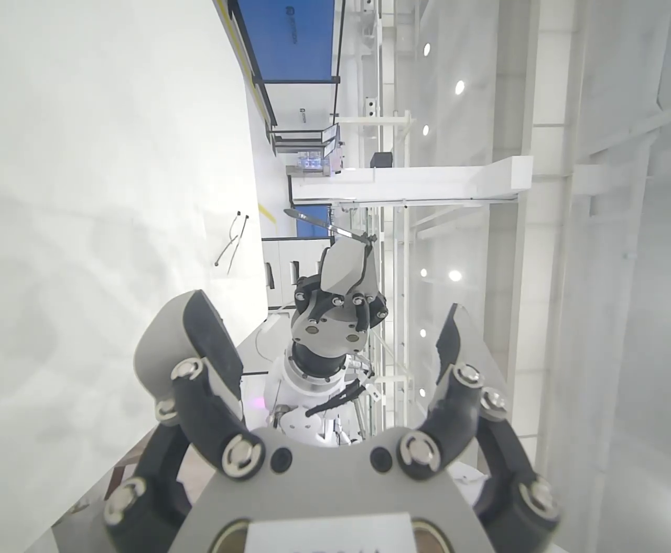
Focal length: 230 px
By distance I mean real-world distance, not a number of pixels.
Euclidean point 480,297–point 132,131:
3.81 metres
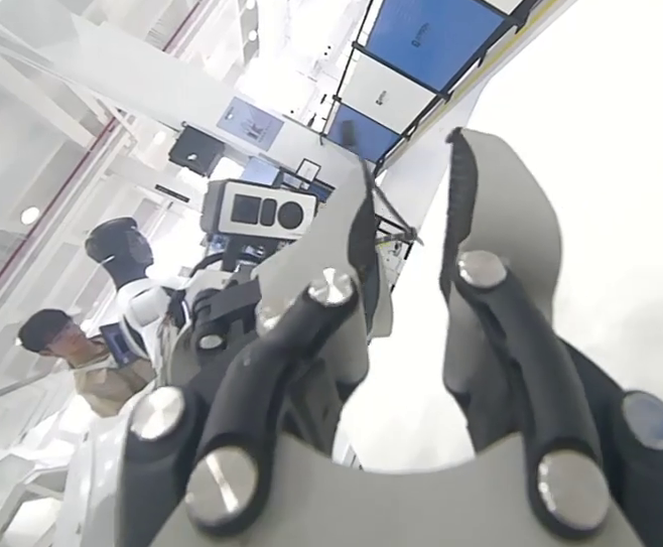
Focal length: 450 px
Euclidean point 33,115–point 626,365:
5.03 metres
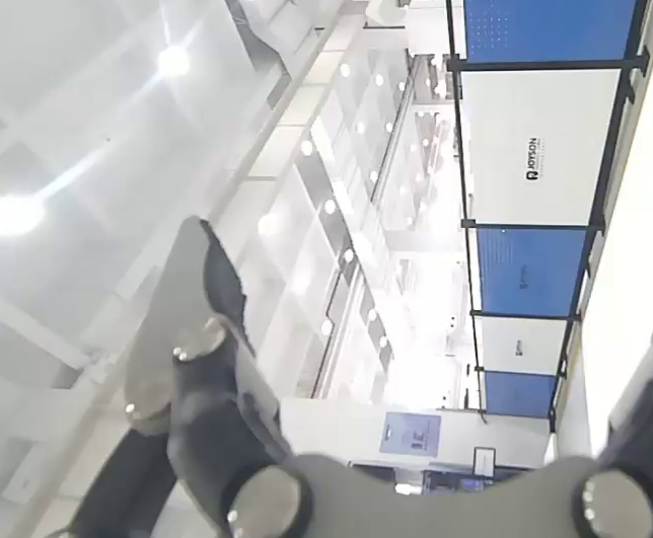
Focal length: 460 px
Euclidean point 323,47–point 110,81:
2.18 metres
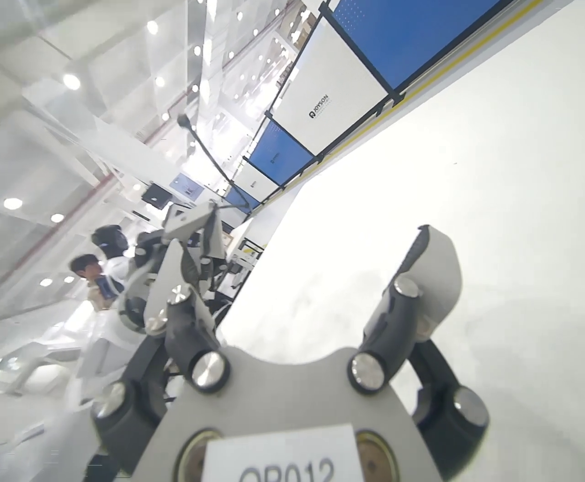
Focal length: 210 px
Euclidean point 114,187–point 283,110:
3.71 metres
